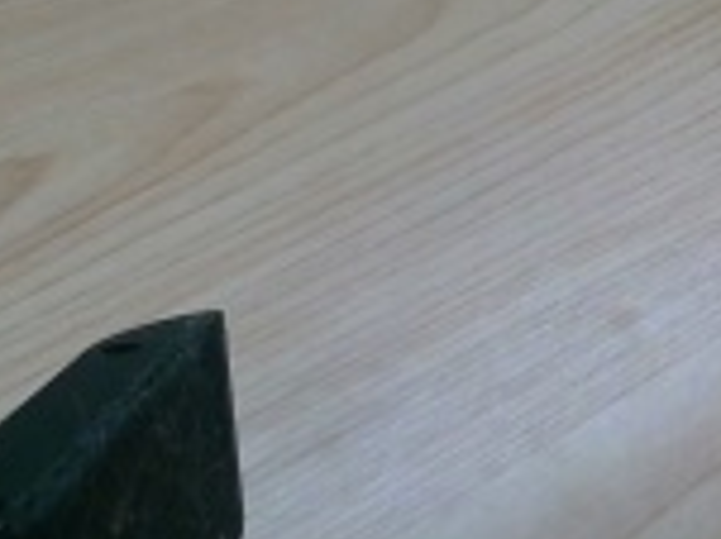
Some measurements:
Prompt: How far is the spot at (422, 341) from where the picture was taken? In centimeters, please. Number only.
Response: 17.1

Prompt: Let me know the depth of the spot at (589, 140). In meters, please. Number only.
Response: 0.194

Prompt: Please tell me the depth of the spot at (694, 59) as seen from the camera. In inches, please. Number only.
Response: 8.1

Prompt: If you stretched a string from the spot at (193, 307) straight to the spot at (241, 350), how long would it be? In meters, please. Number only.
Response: 0.012

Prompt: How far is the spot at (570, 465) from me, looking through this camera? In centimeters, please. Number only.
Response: 15.6

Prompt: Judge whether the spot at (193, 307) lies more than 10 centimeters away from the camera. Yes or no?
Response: Yes.

